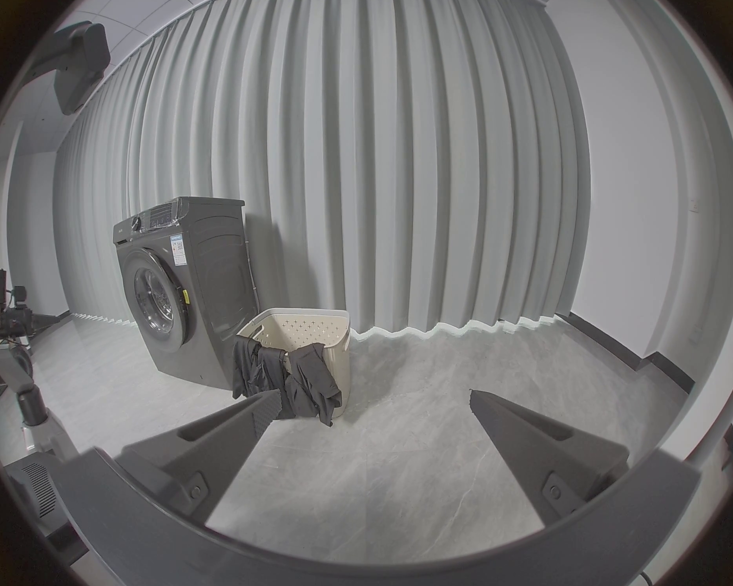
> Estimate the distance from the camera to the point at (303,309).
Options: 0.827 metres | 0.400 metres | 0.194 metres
0.827 metres
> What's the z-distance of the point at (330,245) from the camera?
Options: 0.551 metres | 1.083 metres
1.083 metres
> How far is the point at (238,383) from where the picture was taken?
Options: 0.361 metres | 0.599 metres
0.599 metres
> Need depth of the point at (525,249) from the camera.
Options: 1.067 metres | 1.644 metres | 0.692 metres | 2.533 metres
1.067 metres
